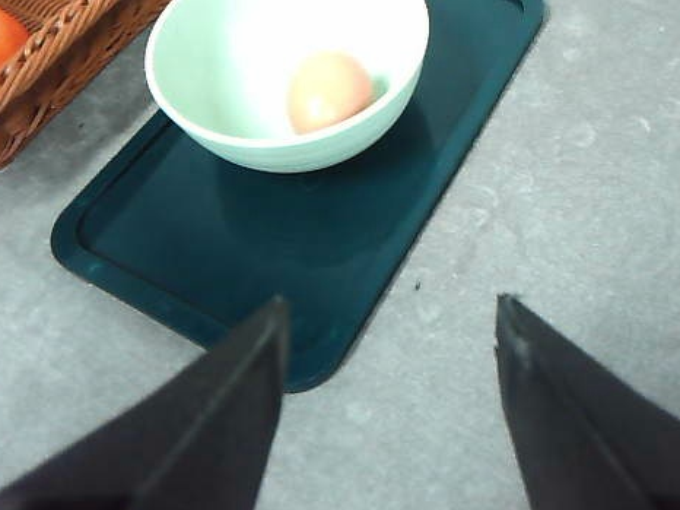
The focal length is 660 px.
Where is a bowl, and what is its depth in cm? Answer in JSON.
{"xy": [228, 41], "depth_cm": 34.9}
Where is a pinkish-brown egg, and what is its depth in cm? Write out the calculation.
Position in the image: (329, 88)
Endpoints: (287, 102), (365, 73)
Apparent size = sqrt((365 - 287)^2 + (102 - 73)^2) = 83 px
Real size ≈ 4.2 cm
Distance from the camera = focal length * real size / apparent size = 660 * 4.2 / 83 = 33.4 cm
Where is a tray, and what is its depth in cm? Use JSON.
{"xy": [193, 236], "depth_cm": 32.2}
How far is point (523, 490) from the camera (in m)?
0.250
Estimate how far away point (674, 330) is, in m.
0.278
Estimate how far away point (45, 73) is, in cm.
34.7
